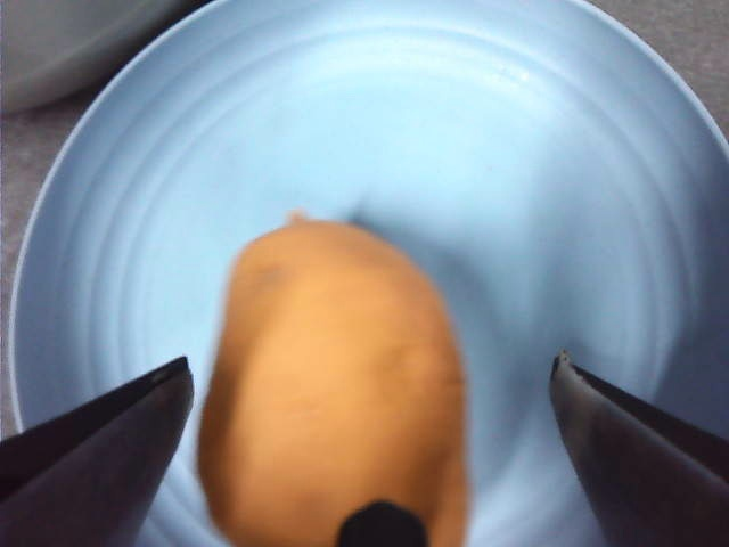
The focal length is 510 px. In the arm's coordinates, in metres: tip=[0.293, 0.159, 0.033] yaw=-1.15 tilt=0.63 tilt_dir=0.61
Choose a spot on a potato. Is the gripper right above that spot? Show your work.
Potato: pixel (336, 376)
Going straight down, the gripper lands at: (373, 371)
Error right in the image ≈ -0.003 m
Error up in the image ≈ -0.003 m
Image right, in the arm's axes = (cos(yaw), sin(yaw)) = (cos(-1.15), sin(-1.15)) = (0.408, -0.913)
Image up, in the arm's axes = (-sin(yaw), cos(yaw)) = (0.913, 0.408)
Move = error right × image right + error up × image up = -0.003 × (0.408, -0.913) + (-0.003) × (0.913, 0.408) = (-0.004, 0.002) m
Goal = tip + move = (0.293, 0.159) + (-0.004, 0.002) = (0.289, 0.161) m
Length of the move = √((-0.004)² + 0.002²) = 0.004 m
Lined up (within 0.02 m)? 0.004 < 0.02, so yes
